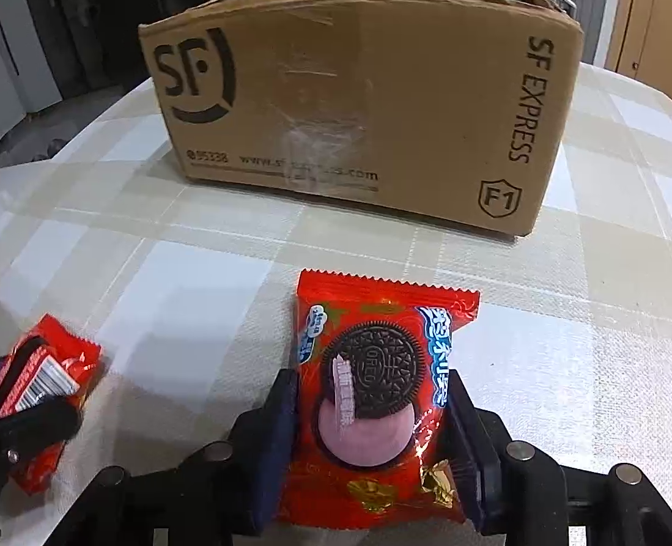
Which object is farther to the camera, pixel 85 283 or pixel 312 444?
pixel 85 283

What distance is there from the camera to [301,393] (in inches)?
4.70

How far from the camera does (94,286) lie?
21.3 centimetres

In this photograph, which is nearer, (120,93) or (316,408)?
(316,408)

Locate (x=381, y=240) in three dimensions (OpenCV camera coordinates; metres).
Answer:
(0.025, -0.018, 0.207)

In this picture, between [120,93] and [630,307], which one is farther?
[120,93]

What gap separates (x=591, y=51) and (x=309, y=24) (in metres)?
1.645

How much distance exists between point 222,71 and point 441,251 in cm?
15.3

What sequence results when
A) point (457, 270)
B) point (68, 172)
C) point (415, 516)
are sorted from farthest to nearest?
point (68, 172) > point (457, 270) > point (415, 516)

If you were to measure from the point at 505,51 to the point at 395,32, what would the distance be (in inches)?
1.76

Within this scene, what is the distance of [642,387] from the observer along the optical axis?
13.1 centimetres

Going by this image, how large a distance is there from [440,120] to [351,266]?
8.8 centimetres

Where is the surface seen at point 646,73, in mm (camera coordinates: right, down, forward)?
(1774, -1224, 1394)

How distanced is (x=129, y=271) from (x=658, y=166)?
44.1 centimetres

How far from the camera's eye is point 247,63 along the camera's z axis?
162 mm

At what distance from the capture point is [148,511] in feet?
0.212

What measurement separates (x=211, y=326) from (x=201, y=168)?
11.6cm

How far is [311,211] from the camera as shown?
0.227 m

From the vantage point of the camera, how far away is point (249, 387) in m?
0.160

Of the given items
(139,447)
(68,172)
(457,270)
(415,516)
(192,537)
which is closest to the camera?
(192,537)

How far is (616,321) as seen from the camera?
0.514 ft

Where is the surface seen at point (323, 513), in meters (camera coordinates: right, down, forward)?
(-0.006, 0.078, 0.105)

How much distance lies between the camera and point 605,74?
38.0 cm
